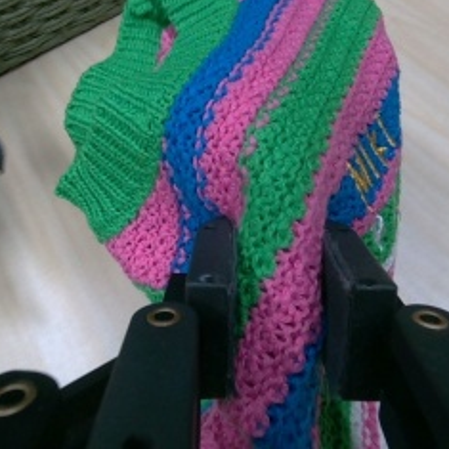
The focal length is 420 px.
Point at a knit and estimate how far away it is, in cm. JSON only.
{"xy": [232, 119], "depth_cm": 9.8}
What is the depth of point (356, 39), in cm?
12.0
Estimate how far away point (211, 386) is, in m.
0.08
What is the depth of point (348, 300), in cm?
7.2
